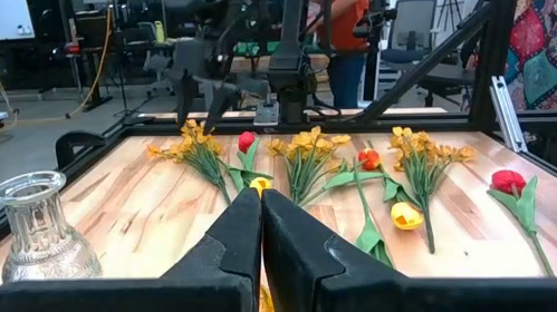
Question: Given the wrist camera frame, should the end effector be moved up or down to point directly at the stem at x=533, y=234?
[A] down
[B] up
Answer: [A]

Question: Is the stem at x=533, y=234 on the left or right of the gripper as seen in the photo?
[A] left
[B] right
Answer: [B]

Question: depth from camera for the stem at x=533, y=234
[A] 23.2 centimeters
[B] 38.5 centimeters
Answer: [B]

